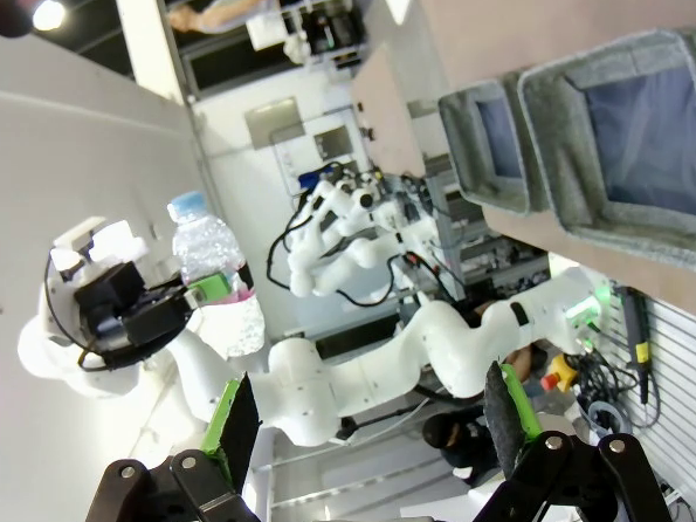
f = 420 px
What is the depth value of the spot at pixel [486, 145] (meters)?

0.836 meters

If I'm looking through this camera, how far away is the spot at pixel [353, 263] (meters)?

1.824 meters

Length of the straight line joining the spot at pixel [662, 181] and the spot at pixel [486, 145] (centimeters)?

47.4 centimeters

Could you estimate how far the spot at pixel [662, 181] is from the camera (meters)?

0.392 meters

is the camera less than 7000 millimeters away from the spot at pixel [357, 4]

yes

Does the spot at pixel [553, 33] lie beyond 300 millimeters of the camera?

yes

